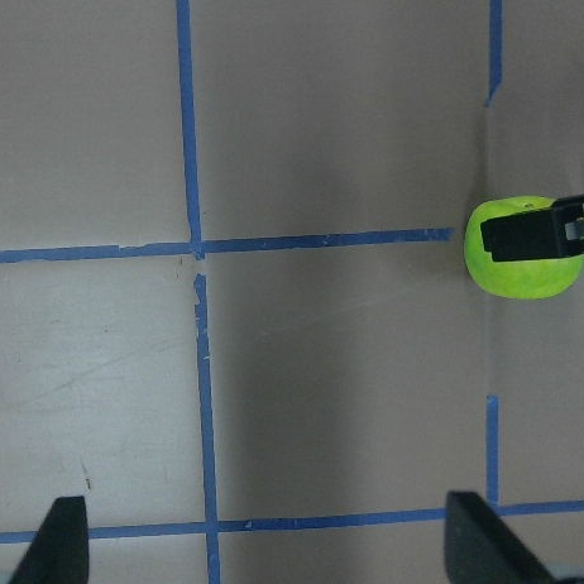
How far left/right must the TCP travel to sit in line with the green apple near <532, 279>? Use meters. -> right: 0.205 m
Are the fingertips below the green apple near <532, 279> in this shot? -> yes
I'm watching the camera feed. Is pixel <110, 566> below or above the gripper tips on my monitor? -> below
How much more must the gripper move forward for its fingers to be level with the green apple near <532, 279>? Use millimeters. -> ~256 mm
